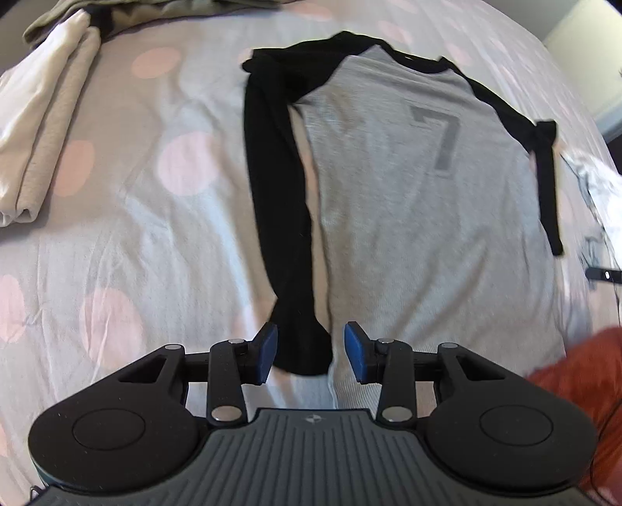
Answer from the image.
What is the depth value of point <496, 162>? 0.351m
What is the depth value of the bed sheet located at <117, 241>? 0.225m
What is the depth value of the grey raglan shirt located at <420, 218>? 0.295m
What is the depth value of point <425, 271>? 0.281m
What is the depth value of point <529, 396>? 0.055m
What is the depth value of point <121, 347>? 0.207m
